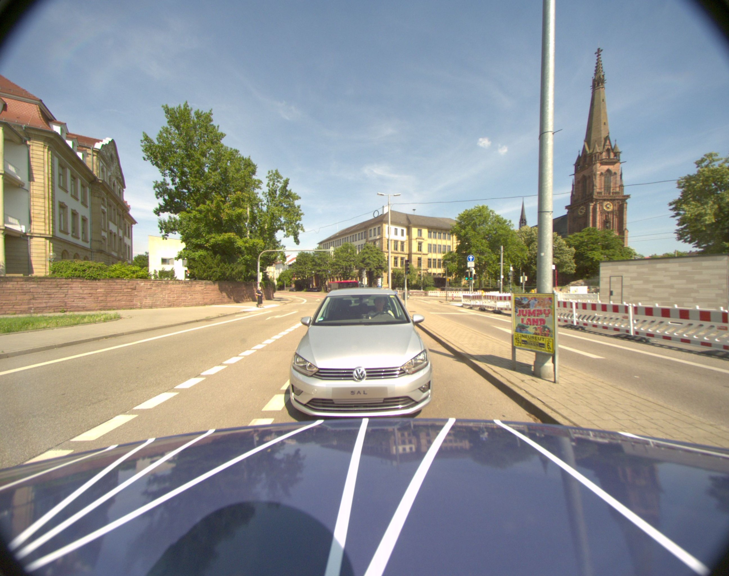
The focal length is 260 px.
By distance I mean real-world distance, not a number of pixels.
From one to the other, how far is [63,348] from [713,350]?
17287 mm

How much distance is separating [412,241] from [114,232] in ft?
203

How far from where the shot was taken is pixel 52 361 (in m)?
6.52

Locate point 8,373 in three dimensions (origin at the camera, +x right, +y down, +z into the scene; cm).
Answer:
(-779, 181, 557)

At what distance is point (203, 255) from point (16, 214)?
50.1 feet

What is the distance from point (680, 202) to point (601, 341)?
169 ft

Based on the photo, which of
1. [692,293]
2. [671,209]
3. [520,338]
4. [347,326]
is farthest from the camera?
[671,209]

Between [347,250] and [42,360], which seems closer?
[42,360]

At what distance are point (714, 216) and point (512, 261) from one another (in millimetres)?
27545

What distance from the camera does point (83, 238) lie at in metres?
29.9

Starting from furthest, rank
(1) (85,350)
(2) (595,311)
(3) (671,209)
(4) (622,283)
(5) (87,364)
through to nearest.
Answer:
(3) (671,209) → (4) (622,283) → (2) (595,311) → (1) (85,350) → (5) (87,364)

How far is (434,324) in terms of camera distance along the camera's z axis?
1041 cm

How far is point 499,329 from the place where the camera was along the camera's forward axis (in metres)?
10.2

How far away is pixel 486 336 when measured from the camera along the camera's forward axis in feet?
28.2

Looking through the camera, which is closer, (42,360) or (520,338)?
(520,338)

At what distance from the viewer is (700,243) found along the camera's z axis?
35.6 meters

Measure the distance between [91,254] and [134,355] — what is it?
37.9 metres

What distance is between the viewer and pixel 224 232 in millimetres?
25903

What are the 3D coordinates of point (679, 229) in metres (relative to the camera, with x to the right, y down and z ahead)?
(44.74, -8.68, 36.47)

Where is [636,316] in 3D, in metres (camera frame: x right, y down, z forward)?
(8.14, 0.77, 7.70)

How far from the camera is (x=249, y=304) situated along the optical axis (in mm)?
26866

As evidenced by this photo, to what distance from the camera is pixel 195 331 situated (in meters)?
10.9

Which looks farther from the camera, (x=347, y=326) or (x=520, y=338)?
(x=347, y=326)
